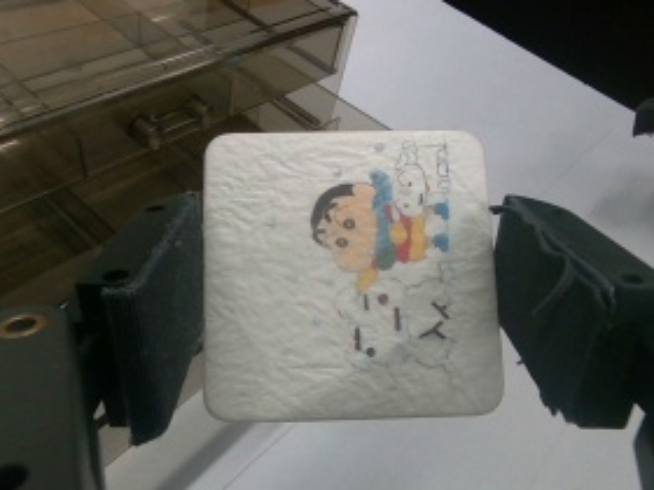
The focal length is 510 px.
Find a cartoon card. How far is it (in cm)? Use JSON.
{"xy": [353, 334], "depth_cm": 10.5}
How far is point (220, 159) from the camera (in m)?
0.113
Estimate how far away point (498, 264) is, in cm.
10.7
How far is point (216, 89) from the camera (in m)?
0.210
